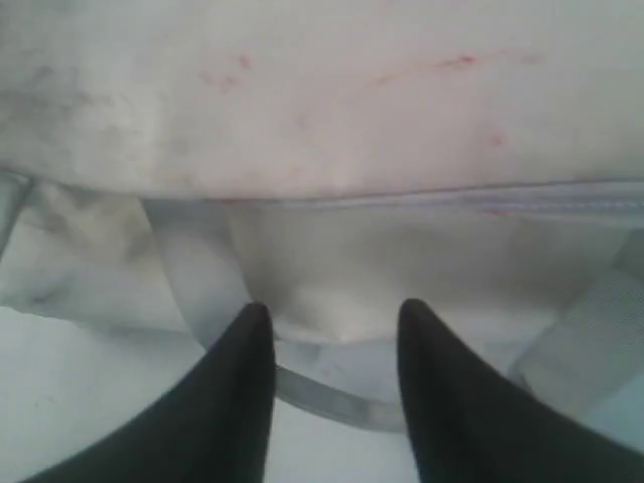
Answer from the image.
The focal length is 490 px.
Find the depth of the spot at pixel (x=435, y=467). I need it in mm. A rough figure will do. 88
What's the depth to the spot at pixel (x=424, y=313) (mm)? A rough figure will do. 106
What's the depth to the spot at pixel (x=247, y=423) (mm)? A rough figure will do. 91
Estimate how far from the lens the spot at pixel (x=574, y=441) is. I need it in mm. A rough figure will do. 63
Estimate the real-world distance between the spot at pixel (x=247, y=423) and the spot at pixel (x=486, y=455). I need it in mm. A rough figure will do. 46
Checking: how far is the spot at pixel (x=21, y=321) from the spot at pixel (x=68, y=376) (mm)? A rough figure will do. 53
